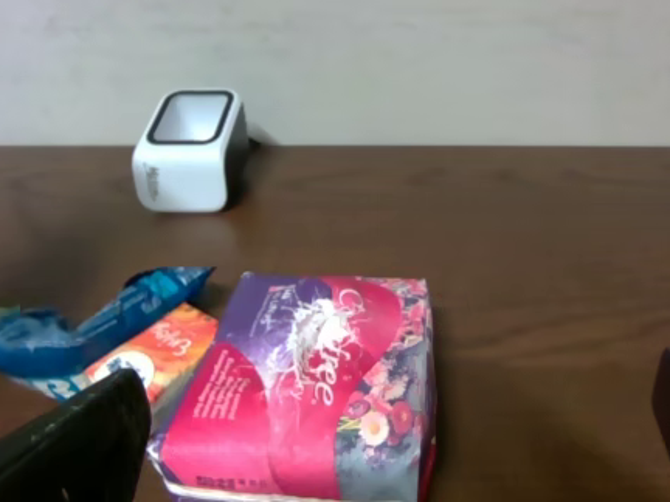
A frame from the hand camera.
Looking from the bottom of the picture upward, is the red-and-purple snack packet located at x=301, y=422 seen later than the blue wrapper? No.
Name the side of the red-and-purple snack packet located at x=301, y=422 where the blue wrapper is, left or right. Left.
If you covered the right half of this photo with your hand, would most of the blue wrapper still be visible? Yes.
